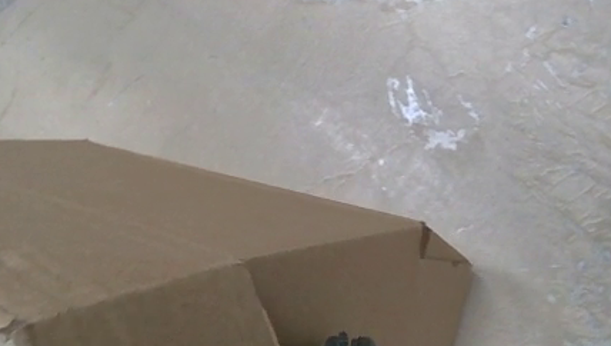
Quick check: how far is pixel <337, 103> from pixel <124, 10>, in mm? 158
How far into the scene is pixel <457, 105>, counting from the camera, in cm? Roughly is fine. 26
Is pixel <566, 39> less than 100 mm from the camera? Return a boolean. false
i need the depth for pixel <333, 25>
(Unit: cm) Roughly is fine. 30
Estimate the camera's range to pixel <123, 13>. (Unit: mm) 375
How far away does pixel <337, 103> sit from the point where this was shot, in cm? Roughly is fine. 29
